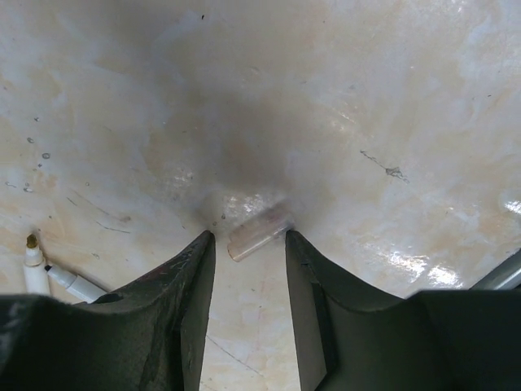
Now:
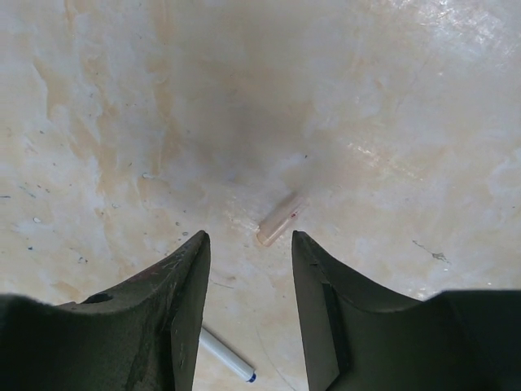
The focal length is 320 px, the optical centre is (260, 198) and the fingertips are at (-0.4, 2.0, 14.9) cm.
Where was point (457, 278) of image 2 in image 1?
[416, 201]
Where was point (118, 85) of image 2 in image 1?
out of view
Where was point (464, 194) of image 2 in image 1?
[428, 76]
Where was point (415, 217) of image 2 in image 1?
[364, 114]
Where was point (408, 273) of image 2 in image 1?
[355, 198]
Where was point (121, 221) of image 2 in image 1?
out of view
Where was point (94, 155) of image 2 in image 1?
out of view
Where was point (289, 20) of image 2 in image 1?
out of view
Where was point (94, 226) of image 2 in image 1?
out of view
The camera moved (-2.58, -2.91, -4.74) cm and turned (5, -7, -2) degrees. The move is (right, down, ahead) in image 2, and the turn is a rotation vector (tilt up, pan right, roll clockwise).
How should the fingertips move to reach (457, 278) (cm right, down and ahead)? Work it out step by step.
Match in image 1: (416, 201)
Lens distortion: small
Without the rotation = (416, 201) rotated by (-5, 7, 2) degrees = (468, 237)
Parallax in y = 237 - 278 = -41 px
Pixels from centre = 237 - 198 = 39 px
Depth = (focal length * move down - pixels from centre * move ahead) / parallax = (320 * (-2.91) - 39 * (-4.74)) / (-41) = (-931.2 - (-184.86)) / (-41) = -746.34 / (-41) = 18.2 cm
Right of the camera: about 11.4 cm
Down from the camera: about 4.6 cm
From the fingertips = (right, down, depth) - fingertips = (11.4, 4.6, 18.2) - (-0.4, 2.0, 14.9) = (11.8, 2.6, 3.3) cm
Would closing now pinch that exact spot? no
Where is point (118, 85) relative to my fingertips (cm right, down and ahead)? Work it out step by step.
Match in image 1: out of view, so can't triangulate
Depth by eye: about 15.0 cm
Right of the camera = (x - centre x) * depth / focal length = (118 - 260) * 15.0 / 320 = -6.7 cm
Down from the camera = (y - centre y) * depth / focal length = (85 - 198) * 15.0 / 320 = -5.3 cm
From the fingertips = (right, down, depth) - fingertips = (-6.7, -5.3, 15.0) - (-0.4, 2.0, 14.9) = (-6.3, -7.3, 0.1) cm
Would closing now pinch that exact spot? no
